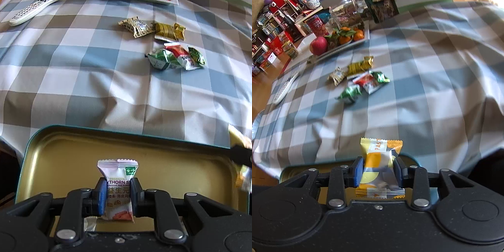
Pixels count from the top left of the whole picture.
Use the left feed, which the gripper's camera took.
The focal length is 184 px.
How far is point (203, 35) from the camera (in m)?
0.386
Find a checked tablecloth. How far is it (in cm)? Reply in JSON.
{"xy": [67, 74], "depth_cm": 31.3}
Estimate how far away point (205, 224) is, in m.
0.063
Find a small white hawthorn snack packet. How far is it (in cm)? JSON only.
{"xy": [118, 186], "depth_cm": 13.8}
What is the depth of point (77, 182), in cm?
23.9
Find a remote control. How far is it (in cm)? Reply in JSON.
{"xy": [34, 9], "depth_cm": 36.6}
